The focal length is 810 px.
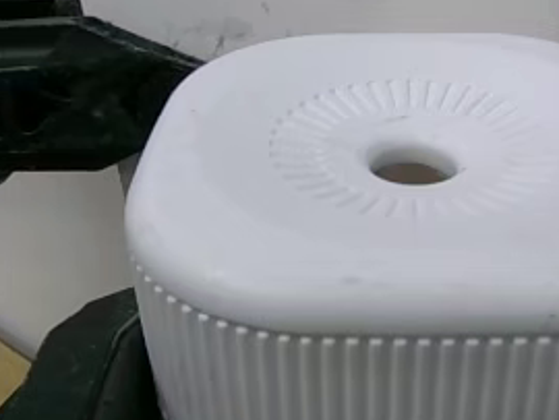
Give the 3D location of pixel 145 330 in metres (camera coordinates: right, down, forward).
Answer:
(-0.013, 0.011, 0.078)

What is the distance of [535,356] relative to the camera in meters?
0.06

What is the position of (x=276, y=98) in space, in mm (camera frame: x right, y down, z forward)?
(0, -13, 92)

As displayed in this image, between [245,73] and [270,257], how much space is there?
39 millimetres

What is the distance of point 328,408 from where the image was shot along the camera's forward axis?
0.217 feet

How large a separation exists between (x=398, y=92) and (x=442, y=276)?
37 millimetres

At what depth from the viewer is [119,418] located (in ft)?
0.24

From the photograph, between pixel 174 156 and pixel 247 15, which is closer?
pixel 174 156

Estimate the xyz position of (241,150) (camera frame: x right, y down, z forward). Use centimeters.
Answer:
(-0.4, -0.6, 8.1)

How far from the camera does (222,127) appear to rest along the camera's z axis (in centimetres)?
8.6

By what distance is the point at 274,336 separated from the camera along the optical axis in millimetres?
64

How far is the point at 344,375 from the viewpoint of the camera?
65 millimetres

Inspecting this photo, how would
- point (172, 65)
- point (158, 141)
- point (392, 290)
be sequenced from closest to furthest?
point (392, 290) → point (158, 141) → point (172, 65)

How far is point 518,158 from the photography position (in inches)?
3.12

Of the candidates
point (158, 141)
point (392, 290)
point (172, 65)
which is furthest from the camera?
point (172, 65)

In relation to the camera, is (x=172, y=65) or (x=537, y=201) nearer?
(x=537, y=201)

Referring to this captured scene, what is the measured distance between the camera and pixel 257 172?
7.7cm

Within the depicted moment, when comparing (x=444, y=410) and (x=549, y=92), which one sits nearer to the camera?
(x=444, y=410)

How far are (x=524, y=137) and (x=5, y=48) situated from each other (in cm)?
9.7

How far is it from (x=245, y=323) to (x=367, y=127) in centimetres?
3.1

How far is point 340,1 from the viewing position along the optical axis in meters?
0.14
